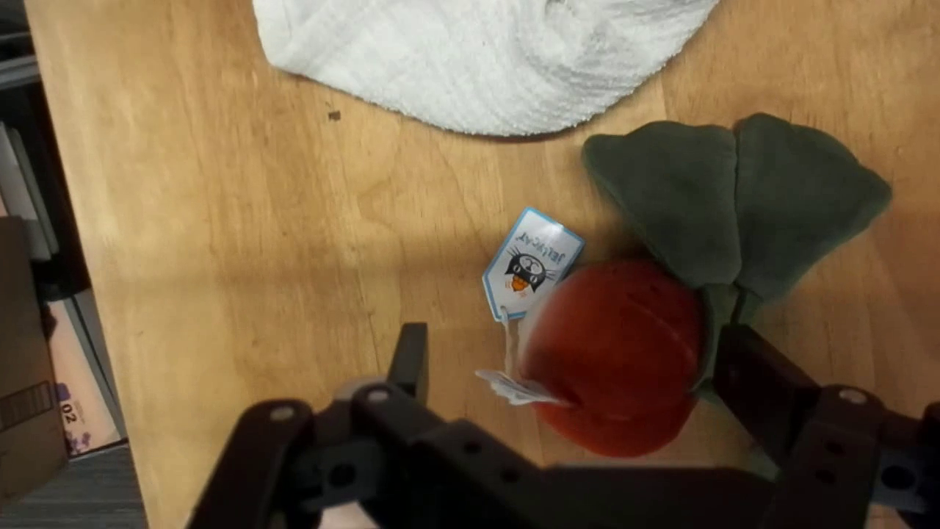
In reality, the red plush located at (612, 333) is 6.2 centimetres wide.
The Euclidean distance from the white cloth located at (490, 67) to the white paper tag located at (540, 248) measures 8.3 centimetres.
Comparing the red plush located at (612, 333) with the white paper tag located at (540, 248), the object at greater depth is the white paper tag.
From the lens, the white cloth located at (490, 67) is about 21.2 centimetres away.
